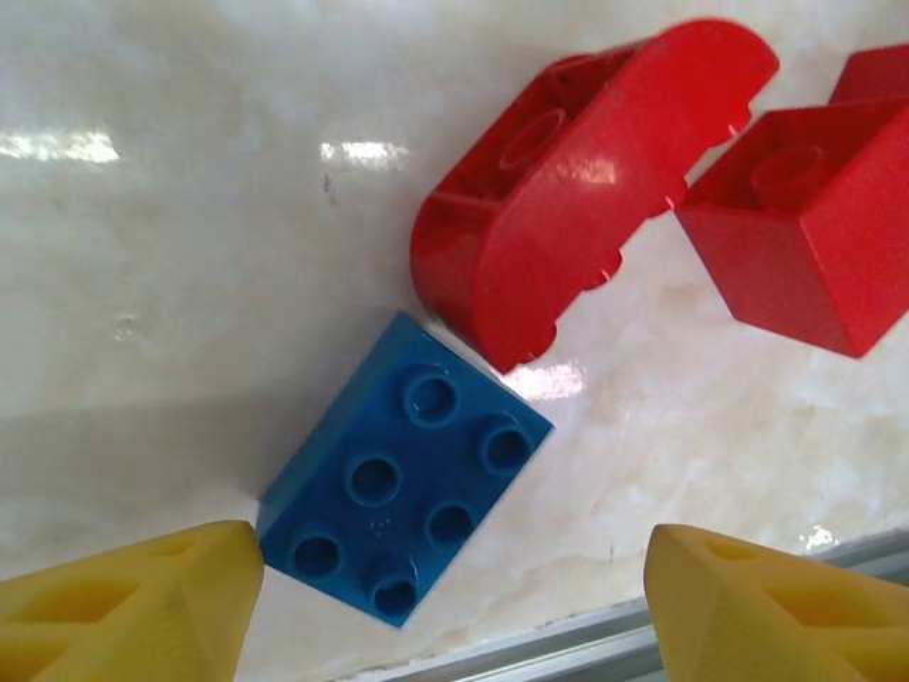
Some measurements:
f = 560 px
If this photo were rotated 90 degrees counterclockwise, would the red curved lego @ (568, 185) end up below or above the blue lego @ (405, 490)?
Options: below | above
Answer: above
If the arm must grab whichever item is horizontally nearer the right edge of the image, which does it take, the red curved lego @ (568, 185) or the blue lego @ (405, 490)?
Options: the blue lego | the red curved lego
Answer: the red curved lego
